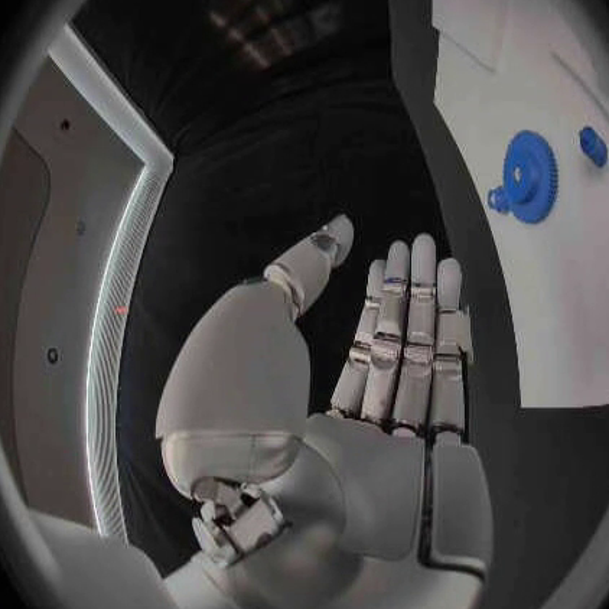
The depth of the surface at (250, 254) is 77.8 cm.
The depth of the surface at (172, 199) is 114.1 cm.
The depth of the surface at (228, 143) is 104.1 cm.
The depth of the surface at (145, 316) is 98.0 cm.
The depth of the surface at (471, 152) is 15.8 cm.
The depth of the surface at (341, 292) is 61.9 cm.
